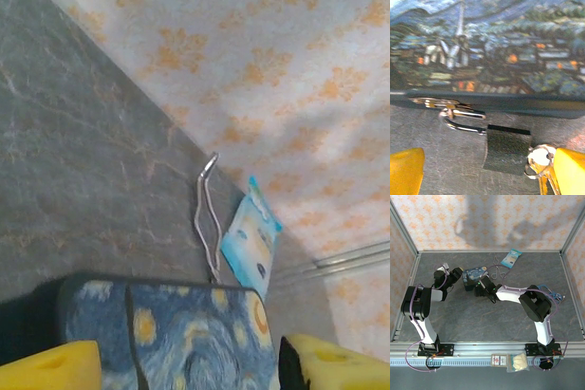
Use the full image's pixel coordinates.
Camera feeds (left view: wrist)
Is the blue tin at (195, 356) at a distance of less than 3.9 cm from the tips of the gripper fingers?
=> No
